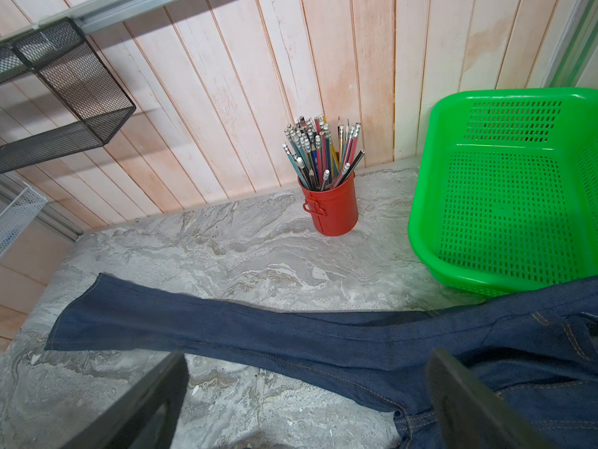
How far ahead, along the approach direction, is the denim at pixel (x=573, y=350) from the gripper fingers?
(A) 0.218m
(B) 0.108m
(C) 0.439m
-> (B) 0.108m
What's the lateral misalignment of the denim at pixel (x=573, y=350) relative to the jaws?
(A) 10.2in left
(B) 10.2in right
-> (B) 10.2in right
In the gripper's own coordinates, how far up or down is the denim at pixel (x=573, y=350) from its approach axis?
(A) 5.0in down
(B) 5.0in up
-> (A) 5.0in down
